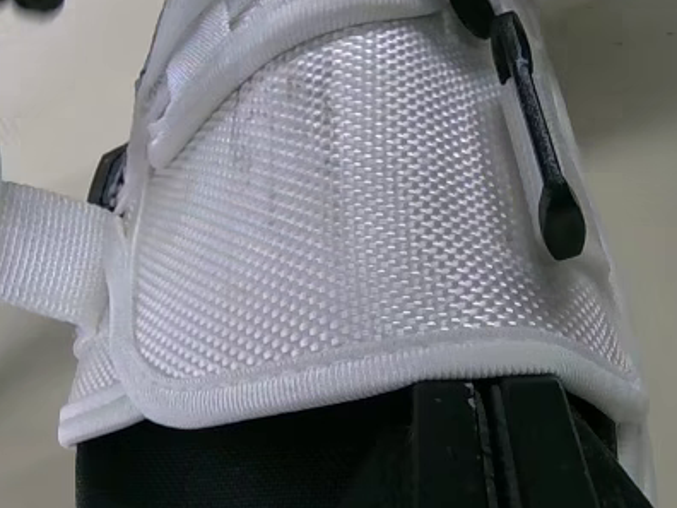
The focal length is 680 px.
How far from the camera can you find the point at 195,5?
0.405 feet

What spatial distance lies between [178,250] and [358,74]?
3.9 cm

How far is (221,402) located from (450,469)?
0.04 metres

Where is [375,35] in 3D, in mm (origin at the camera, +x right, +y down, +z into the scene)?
(6, -35, 113)

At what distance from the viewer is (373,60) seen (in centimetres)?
11.0

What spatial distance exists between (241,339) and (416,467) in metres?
0.04

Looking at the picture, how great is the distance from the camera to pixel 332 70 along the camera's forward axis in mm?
109

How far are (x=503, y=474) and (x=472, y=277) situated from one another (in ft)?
0.09

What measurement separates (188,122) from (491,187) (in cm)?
5.7

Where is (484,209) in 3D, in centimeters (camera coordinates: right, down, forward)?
(2.0, -0.6, 9.2)

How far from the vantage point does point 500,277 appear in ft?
0.28

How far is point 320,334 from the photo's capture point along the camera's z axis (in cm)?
8.4

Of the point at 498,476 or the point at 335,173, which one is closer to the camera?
the point at 498,476

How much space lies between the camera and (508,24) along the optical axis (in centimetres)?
10.3

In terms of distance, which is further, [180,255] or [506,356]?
[180,255]

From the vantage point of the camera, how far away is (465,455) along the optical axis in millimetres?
65

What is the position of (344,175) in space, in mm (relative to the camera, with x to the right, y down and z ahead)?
(1, -11, 96)

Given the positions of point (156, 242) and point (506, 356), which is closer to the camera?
point (506, 356)

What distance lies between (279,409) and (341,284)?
0.02 meters

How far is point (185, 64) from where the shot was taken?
0.403 ft

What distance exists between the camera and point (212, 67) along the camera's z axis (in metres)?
0.12
